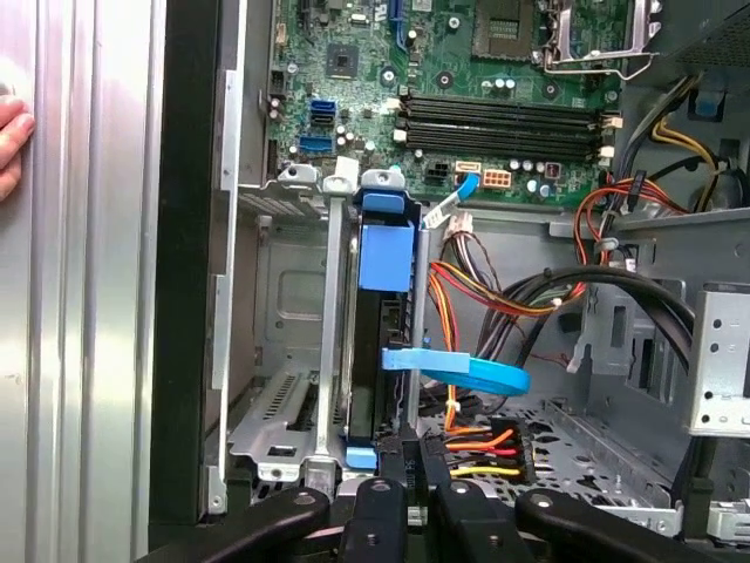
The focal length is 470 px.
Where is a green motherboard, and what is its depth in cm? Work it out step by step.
Location: (415, 87)
Endpoints: (270, 87), (617, 107)
Size in pixels = √((617 − 270)² + (107 − 87)²) = 348 px
Real size ≈ 24.4 cm
Depth = focal length × real size / size in pixels = 470 × 24.4 / 348 = 33.0 cm
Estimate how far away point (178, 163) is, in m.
0.168
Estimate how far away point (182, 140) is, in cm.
16.8
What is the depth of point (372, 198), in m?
0.182
